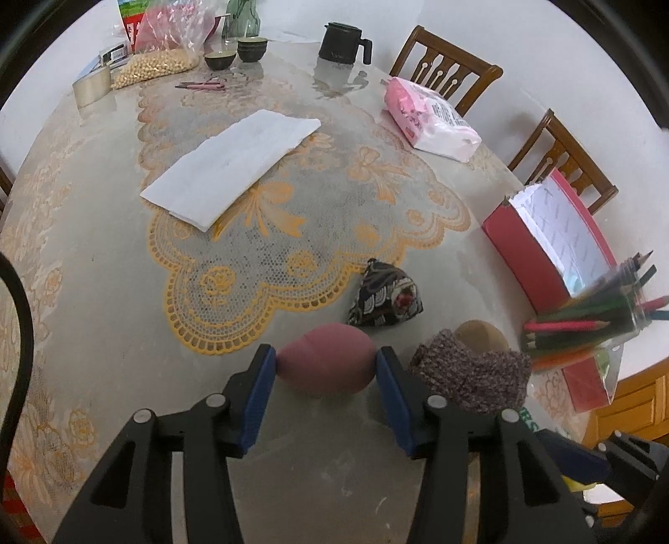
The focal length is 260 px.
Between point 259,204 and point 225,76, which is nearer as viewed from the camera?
point 259,204

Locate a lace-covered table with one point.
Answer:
(104, 260)

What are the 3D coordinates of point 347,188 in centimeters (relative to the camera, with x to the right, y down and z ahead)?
(2.2, -8.7, 21.8)

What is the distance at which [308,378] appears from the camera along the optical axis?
10.5 cm

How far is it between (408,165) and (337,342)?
24.1 cm

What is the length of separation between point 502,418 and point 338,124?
32.6cm

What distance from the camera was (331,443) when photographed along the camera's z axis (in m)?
0.126

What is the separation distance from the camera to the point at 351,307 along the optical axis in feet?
0.514

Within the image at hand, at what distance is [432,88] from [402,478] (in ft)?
3.782

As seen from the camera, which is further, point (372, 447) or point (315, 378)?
point (372, 447)

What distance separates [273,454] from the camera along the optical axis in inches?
4.62

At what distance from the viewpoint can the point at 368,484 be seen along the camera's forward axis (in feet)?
0.386

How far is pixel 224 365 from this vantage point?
5.27 inches

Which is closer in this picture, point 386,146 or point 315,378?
point 315,378

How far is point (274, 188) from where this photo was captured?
200mm

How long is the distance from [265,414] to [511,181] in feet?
1.646

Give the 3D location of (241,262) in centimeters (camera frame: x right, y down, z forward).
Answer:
(-5.5, -1.6, 16.5)

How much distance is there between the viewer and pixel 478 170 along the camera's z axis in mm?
314
